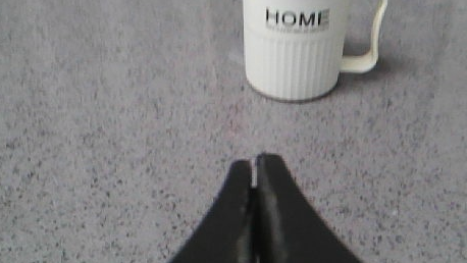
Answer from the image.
The approach depth from the fingertips to the HOME mug at (310, 56) is about 23 cm.
In the left-right direction, the HOME mug at (310, 56) is displaced from the claw by 4 cm right.
